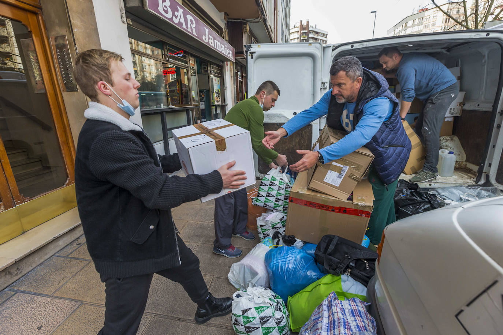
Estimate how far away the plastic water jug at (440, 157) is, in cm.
398.8
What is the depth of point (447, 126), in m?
4.375
